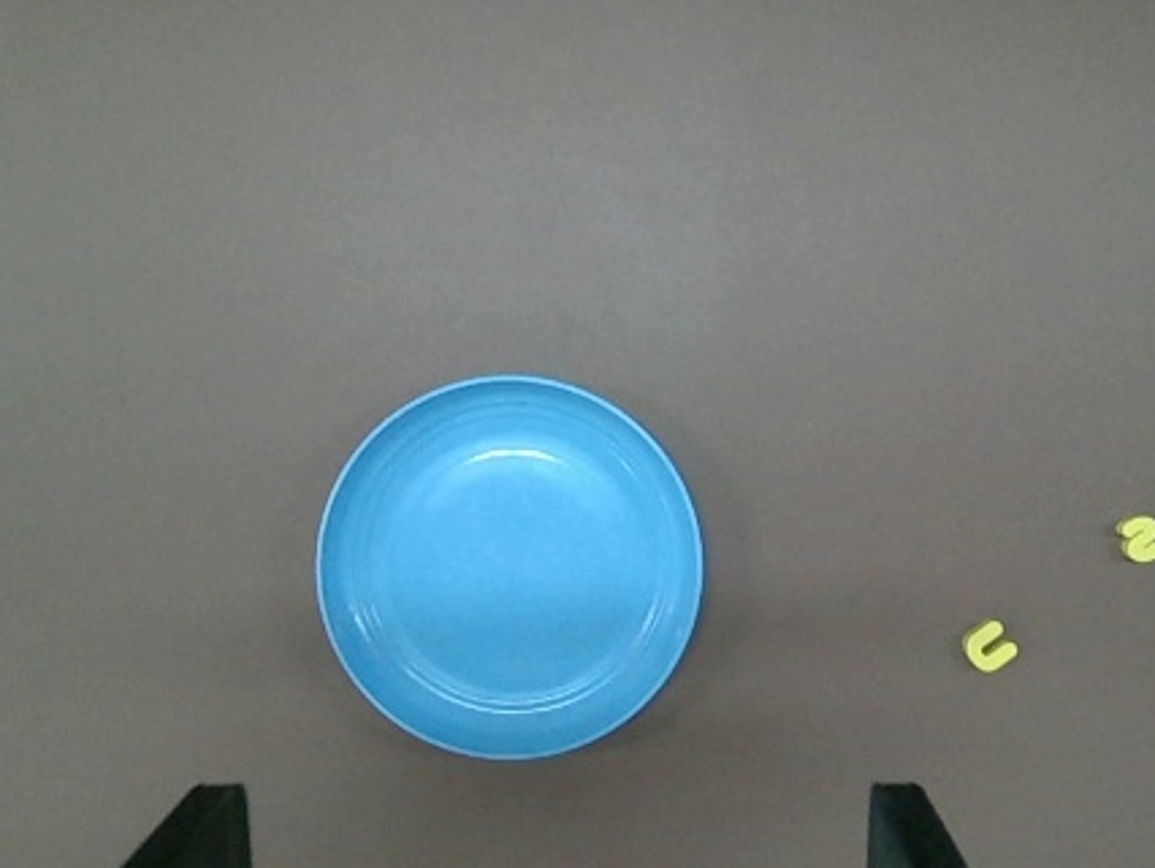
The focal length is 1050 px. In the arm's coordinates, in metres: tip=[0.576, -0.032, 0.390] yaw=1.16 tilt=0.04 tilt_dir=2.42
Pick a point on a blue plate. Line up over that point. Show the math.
Blue plate: pixel (508, 533)
Going straight down, the gripper lands at: (602, 491)
Error right in the image: about -0.049 m
Error up in the image: about -0.020 m
Image right, in the arm's axes = (cos(yaw), sin(yaw)) = (cos(1.16), sin(1.16)) = (0.399, 0.917)
Image up, in the arm's axes = (-sin(yaw), cos(yaw)) = (-0.917, 0.399)
Move = error right * image right + error up * image up = -0.049 * (0.399, 0.917) + (-0.020) * (-0.917, 0.399) = (-0.001, -0.053) m
Goal = tip + move = (0.576, -0.032) + (-0.001, -0.053) = (0.575, -0.085) m
Length of the move = sqrt((-0.001)^2 + (-0.053)^2) = 0.053 m
Already lined up (within 0.02 m)? 0.053 >= 0.02, so no
